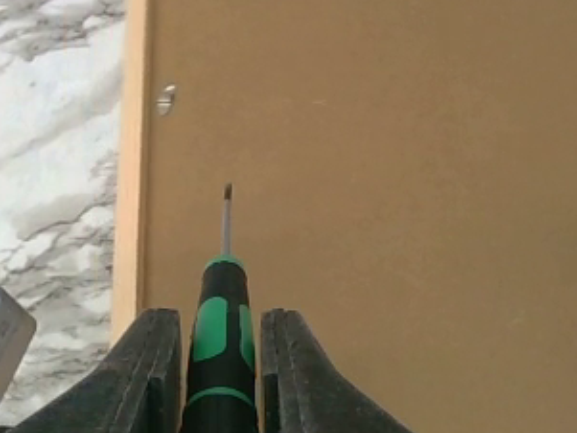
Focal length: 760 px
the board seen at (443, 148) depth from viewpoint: 416 millimeters
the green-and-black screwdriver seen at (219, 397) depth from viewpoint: 96 millimeters
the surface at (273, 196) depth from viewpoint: 427 millimeters
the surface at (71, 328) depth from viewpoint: 436 millimeters
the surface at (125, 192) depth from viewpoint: 451 millimeters
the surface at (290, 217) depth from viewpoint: 420 millimeters
